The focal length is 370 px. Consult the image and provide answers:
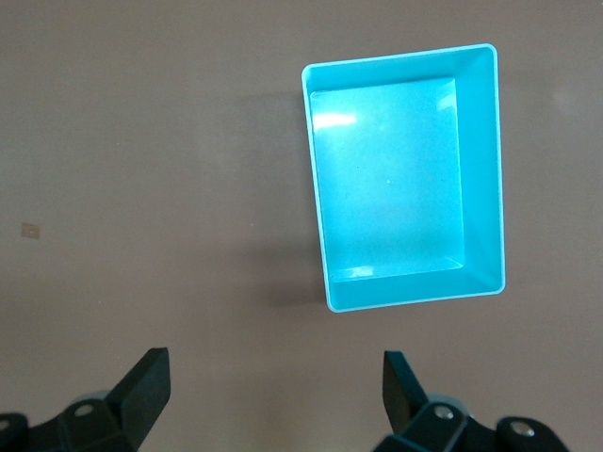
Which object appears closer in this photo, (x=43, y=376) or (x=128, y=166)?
(x=128, y=166)

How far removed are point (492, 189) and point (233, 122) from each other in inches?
14.84

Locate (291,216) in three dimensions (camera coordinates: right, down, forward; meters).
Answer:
(-0.019, -0.018, 0.567)

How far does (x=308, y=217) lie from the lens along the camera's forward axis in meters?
0.567

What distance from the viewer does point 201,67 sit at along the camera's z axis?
53.6cm

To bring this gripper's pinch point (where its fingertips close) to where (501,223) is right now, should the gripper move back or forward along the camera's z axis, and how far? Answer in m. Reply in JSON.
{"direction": "forward", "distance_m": 0.304}

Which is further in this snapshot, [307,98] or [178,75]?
[178,75]

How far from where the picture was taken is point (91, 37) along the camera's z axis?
1.738ft

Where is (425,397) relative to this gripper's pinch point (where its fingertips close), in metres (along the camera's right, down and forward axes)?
(0.049, -0.005, -0.049)

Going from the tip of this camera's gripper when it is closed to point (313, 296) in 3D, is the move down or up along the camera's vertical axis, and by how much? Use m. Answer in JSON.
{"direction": "down", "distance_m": 0.050}

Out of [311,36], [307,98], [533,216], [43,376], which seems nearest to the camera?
[307,98]

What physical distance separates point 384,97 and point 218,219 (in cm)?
31.3

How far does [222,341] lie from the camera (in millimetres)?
595

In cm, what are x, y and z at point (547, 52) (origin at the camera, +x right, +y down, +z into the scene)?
(36.0, -25.9, 53.3)

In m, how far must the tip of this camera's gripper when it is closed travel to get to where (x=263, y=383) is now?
0.489

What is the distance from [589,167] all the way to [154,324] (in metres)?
0.728

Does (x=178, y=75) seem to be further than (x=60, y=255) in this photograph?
No

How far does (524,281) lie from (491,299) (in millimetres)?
60

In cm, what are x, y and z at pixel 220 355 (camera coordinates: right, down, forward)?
(-13.8, 21.1, 59.9)

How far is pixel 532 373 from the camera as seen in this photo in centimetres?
60.3

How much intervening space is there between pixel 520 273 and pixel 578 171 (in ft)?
0.587

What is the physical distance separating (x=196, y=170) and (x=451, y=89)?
1.316ft

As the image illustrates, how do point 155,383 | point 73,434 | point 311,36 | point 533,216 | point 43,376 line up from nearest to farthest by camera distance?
1. point 73,434
2. point 155,383
3. point 311,36
4. point 533,216
5. point 43,376

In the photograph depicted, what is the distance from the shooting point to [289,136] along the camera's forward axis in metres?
0.550

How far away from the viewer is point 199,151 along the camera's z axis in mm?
553

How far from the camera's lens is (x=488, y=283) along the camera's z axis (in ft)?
1.623

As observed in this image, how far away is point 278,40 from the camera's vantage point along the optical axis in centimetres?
53.1
